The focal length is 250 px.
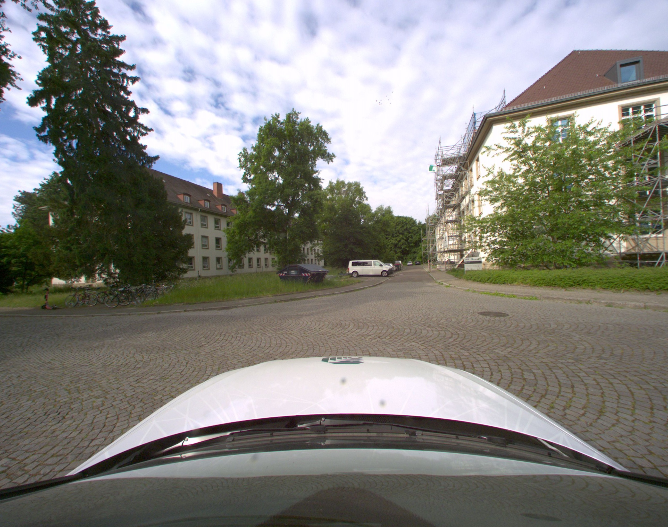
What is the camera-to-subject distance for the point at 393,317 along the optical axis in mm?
6559

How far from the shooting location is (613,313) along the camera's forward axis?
634 centimetres

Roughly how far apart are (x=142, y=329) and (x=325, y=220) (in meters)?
43.4

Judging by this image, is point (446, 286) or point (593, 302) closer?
point (593, 302)

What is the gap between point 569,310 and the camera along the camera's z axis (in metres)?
6.81

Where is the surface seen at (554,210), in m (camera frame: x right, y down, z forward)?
(11.00, -2.62, 12.75)

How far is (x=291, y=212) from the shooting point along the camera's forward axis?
3169cm

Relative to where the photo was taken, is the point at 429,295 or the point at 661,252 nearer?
the point at 429,295

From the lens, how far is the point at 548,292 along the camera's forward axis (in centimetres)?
964

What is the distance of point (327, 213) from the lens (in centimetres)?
4736

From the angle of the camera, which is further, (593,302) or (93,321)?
(93,321)

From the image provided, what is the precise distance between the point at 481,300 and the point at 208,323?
9.10m

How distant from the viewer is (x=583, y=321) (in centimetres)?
543

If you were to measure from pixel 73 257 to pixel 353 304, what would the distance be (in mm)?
22445

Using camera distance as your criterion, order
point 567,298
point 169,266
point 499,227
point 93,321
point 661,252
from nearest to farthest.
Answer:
point 567,298 < point 93,321 < point 499,227 < point 661,252 < point 169,266

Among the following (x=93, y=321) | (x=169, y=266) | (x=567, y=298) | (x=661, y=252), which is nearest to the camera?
(x=567, y=298)

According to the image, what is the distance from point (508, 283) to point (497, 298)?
4.03m

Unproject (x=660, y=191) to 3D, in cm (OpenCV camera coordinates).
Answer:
(1766, -386, 1373)

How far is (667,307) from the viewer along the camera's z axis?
22.6ft

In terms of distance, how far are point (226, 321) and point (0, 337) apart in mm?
6317

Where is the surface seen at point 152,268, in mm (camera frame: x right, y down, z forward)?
(-17409, 604, 23404)

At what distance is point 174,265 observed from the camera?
87.8 feet

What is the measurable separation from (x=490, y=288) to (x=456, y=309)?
5.82 metres
